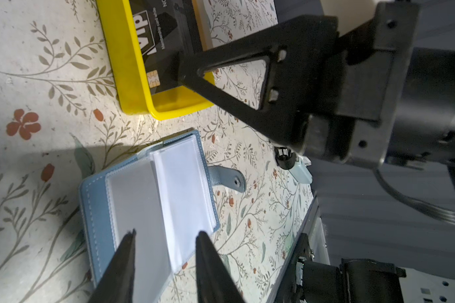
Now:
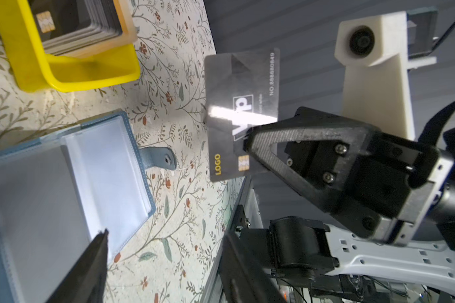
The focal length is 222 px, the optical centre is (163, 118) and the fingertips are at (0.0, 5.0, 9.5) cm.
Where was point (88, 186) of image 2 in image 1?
[167, 198]
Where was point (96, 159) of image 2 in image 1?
[174, 174]
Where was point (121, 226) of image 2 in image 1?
[190, 236]
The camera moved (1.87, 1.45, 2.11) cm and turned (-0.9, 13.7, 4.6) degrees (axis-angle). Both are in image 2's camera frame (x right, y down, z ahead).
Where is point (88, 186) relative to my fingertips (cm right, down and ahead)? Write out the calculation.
Match in image 1: (167, 198)
Lens distortion: small
Corrected for the turn = (167, 198) rotated by (0.9, -13.7, -4.6) degrees = (120, 197)
Disparity in x = 120 - 88 = 32 px
Pixels from centre = 120 - 163 = -43 px
Depth = (focal length * move right - pixels from centre * move ahead) / disparity = (222 * 1.87 - (-43) * 2.11) / 32 = (415.14 - (-90.73)) / 32 = 505.87 / 32 = 15.8 cm
Right of the camera ~ -5.3 cm
Down from the camera ~ 4.6 cm
From the fingertips = (right, down, depth) - fingertips = (-5.3, 4.6, 15.8) - (0.0, 5.0, 9.5) = (-5.3, -0.4, 6.3) cm
Between the fingers? no
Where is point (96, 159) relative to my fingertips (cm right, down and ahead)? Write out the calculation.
Match in image 1: (174, 174)
Lens distortion: small
Corrected for the turn = (174, 174) rotated by (0.9, -13.7, -4.6) degrees = (125, 172)
Disparity in x = 125 - 96 = 29 px
Pixels from centre = 125 - 163 = -38 px
Depth = (focal length * move right - pixels from centre * move ahead) / disparity = (222 * 1.87 - (-38) * 2.11) / 29 = (415.14 - (-80.18)) / 29 = 495.32 / 29 = 17.1 cm
Right of the camera ~ -5.2 cm
Down from the camera ~ 3.0 cm
From the fingertips = (right, down, depth) - fingertips = (-5.2, 3.0, 17.1) - (0.0, 5.0, 9.5) = (-5.2, -2.0, 7.6) cm
Between the fingers? no
